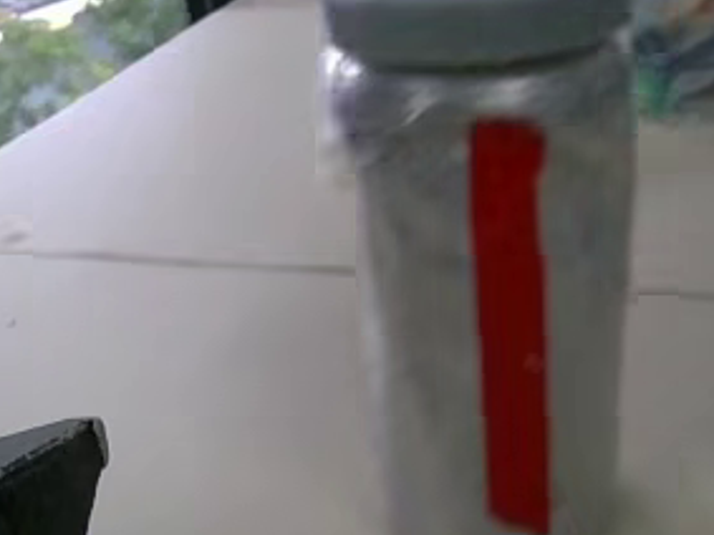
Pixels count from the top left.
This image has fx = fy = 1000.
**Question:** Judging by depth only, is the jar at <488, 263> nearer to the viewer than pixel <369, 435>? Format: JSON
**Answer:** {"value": true}

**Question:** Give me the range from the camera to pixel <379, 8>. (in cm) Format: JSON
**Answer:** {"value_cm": 15}

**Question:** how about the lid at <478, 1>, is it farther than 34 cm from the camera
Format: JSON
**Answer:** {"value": false}

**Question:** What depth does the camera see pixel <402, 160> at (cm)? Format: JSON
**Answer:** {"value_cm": 15}

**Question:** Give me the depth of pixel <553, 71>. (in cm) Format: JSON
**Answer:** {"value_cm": 14}

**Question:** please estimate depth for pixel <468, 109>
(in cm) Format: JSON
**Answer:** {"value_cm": 14}

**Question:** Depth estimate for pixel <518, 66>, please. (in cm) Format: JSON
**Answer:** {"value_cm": 14}

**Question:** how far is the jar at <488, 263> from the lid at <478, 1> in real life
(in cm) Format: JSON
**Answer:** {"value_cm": 4}

